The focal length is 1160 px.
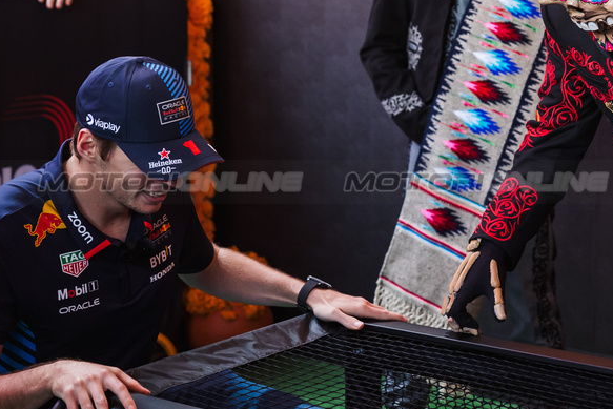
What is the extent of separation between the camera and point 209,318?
12.6ft

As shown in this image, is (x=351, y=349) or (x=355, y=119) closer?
(x=351, y=349)

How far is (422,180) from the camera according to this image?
308 centimetres

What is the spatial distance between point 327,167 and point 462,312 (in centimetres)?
214

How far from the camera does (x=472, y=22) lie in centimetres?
297

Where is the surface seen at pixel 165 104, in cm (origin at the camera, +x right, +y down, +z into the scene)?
(-21, -15, 173)

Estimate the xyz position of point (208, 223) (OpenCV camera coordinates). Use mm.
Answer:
(-349, 67, 4152)

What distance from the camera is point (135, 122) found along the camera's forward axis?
5.56 ft

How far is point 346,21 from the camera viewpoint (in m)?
3.92

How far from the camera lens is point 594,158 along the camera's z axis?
344 cm

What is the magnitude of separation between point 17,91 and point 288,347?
76.4 inches

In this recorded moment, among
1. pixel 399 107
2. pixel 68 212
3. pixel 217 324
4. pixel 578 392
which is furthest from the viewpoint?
pixel 217 324

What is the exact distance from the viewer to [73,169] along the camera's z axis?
178 cm

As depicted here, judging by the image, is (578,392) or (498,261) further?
(498,261)

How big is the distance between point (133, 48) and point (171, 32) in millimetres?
208

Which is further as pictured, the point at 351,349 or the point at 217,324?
the point at 217,324

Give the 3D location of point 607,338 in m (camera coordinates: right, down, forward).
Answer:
(0.91, 0.40, 3.50)

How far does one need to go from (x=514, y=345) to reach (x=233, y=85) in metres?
2.86

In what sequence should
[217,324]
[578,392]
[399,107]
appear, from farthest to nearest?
[217,324], [399,107], [578,392]

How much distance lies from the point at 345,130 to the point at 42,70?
112 centimetres

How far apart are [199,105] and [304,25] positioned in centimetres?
46

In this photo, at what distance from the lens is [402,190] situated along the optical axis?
12.7 ft

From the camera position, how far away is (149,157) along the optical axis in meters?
1.69
